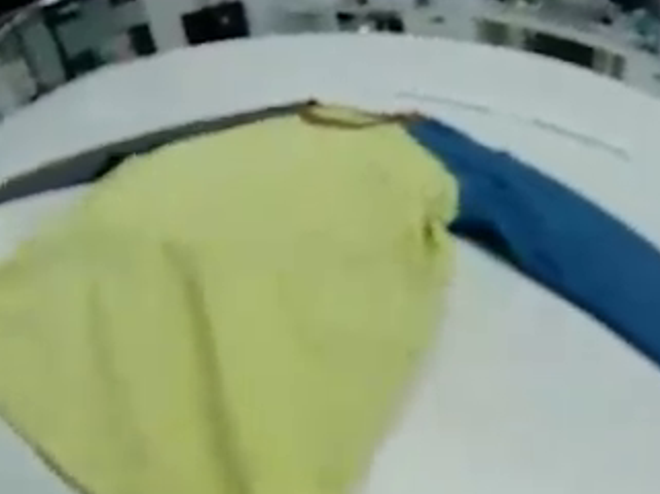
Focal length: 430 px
Estimate the extra distance from the camera to point [93, 145] compared with point [126, 355]. (Unit: millimetres) Point [93, 145] is 361 millimeters farther back.
camera to point [445, 313] distance pls
(Unit: millimetres) It's roughly 207 millimeters from the lens.
how far away is point [42, 243] from the camera in this shot
(Unit: millimetres) About 317 millimeters.
What is the depth value of point [459, 280], in millimetres? Looks like 227 millimeters.
Please report the distance between the lens and point [482, 346]. (Unit: millimetres) I'd say 189 millimeters.
camera to point [455, 138] distance pls
(Unit: millimetres) Roughly 391 millimeters from the viewpoint.
